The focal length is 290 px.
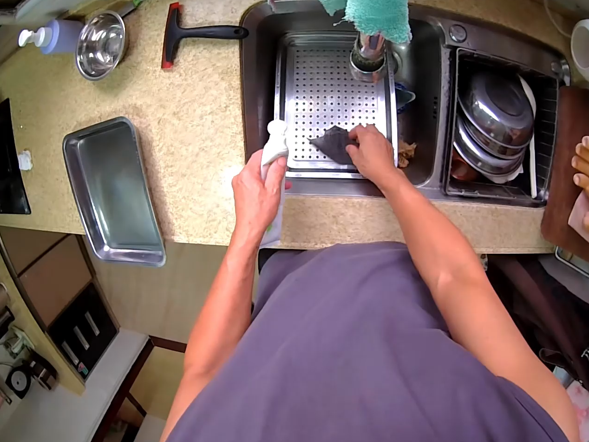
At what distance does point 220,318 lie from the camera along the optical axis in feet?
1.219

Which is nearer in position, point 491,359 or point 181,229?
point 491,359

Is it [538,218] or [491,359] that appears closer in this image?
[491,359]

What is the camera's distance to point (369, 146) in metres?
0.497

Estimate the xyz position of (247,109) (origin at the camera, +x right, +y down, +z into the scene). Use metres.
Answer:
(-0.088, -0.208, 0.507)

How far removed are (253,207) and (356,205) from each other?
0.228m

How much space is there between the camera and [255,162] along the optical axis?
1.357 feet

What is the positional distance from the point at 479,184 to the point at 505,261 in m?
0.235

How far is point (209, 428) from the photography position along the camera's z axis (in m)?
0.202

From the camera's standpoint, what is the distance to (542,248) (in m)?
0.516

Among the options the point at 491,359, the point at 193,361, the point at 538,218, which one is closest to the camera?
the point at 491,359

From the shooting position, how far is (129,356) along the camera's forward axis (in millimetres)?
1919

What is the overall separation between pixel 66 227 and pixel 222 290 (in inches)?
27.13

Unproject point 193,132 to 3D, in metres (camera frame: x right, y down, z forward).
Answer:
(-0.196, -0.173, 0.515)

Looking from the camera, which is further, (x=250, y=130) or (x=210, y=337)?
(x=250, y=130)

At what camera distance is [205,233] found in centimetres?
61.5

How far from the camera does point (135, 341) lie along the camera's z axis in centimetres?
206.1

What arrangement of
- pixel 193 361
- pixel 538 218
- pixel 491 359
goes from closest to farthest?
1. pixel 491 359
2. pixel 193 361
3. pixel 538 218

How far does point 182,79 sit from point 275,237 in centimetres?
35.1

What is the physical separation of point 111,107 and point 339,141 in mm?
515

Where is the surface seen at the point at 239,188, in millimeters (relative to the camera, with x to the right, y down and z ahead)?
(-79, -46, 408)

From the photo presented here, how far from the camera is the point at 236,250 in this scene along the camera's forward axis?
0.394 meters

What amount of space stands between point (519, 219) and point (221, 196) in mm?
661
